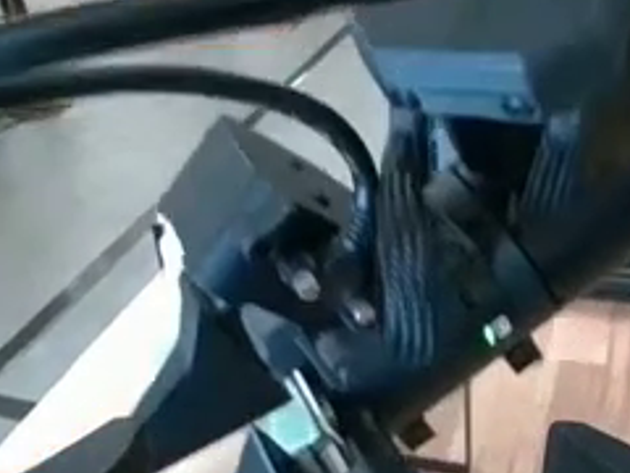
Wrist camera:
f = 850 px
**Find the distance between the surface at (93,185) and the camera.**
I'd estimate 304.6 centimetres.

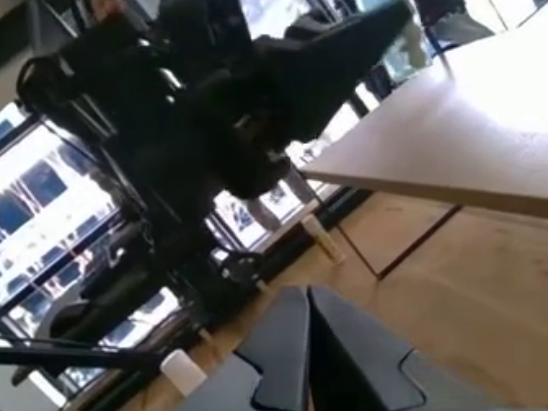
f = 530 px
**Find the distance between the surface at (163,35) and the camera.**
I'd estimate 37.3 centimetres.

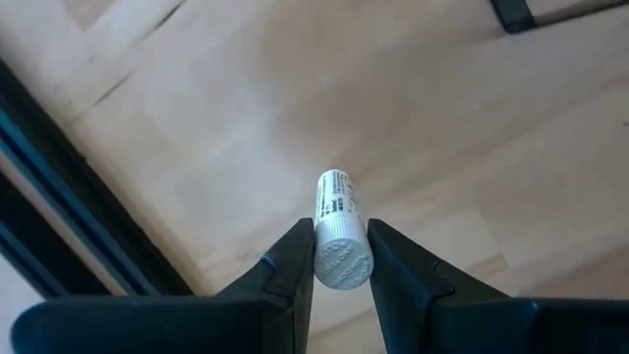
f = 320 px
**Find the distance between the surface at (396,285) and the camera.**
I'd estimate 7.7 centimetres.

